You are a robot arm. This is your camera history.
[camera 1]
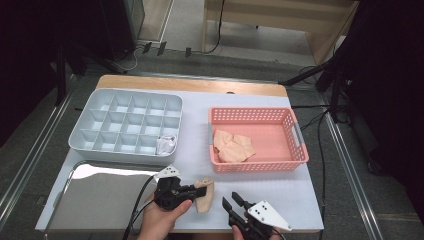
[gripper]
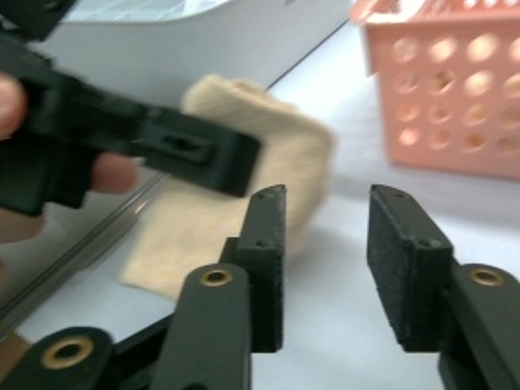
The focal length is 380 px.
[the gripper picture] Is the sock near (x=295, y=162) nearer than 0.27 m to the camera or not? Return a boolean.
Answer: True
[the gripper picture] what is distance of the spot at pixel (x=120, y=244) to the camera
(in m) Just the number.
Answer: 0.218
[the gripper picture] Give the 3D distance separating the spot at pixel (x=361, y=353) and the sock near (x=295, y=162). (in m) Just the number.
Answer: 0.074
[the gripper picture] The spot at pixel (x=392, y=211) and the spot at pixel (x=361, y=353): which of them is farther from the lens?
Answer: spot at pixel (x=361, y=353)
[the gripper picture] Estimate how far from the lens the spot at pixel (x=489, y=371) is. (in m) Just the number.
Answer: 0.052
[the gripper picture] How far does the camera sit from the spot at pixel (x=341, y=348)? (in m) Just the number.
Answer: 0.139
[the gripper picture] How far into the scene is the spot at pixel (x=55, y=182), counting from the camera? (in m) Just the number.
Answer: 0.138
